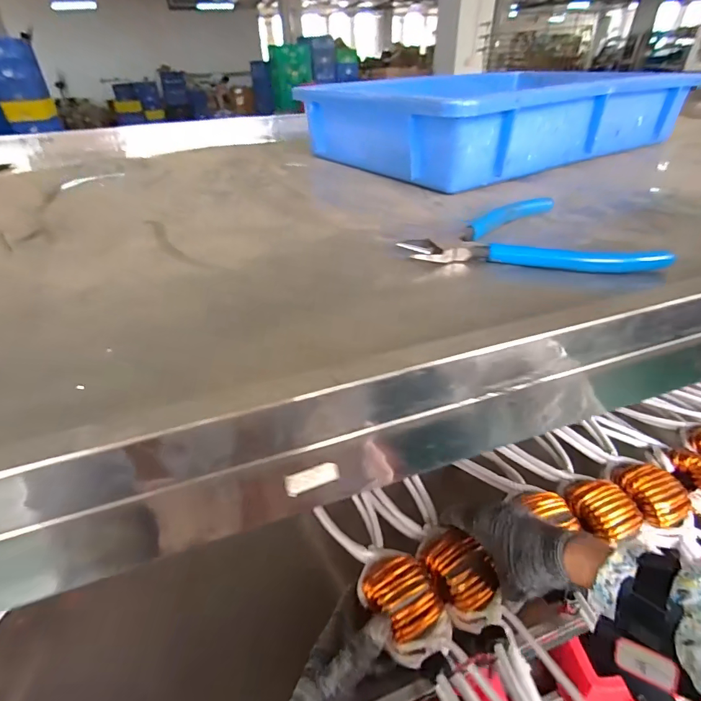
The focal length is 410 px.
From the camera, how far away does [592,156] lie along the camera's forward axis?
1.464 feet

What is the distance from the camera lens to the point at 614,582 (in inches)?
11.97

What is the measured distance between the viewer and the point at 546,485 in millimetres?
519

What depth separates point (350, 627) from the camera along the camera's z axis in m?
0.396

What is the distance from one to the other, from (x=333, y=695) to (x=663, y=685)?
0.802ft

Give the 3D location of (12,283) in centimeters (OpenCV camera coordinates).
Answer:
(-21.7, -4.3, 26.2)

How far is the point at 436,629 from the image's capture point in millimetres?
386

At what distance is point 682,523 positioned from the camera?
1.546ft

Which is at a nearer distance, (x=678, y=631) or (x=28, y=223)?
(x=678, y=631)

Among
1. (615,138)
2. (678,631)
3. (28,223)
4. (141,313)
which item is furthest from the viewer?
(615,138)

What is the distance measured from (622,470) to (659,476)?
37 mm

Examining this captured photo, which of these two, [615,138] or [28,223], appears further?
[615,138]

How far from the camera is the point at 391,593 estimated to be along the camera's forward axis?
39.3 centimetres

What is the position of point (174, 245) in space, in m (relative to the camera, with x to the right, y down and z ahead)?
(-0.130, -0.077, 0.301)

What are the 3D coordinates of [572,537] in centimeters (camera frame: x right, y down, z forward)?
(19.2, 16.2, 35.3)

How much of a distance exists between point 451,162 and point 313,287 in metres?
0.209

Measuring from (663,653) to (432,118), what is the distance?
447mm

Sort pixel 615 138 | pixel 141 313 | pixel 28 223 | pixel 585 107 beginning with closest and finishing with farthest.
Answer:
pixel 141 313 < pixel 28 223 < pixel 585 107 < pixel 615 138

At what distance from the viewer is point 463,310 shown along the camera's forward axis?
0.690 feet

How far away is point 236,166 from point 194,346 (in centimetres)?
39.7

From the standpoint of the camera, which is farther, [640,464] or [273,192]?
[640,464]

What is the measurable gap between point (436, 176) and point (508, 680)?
45.5cm

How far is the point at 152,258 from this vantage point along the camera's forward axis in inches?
11.24
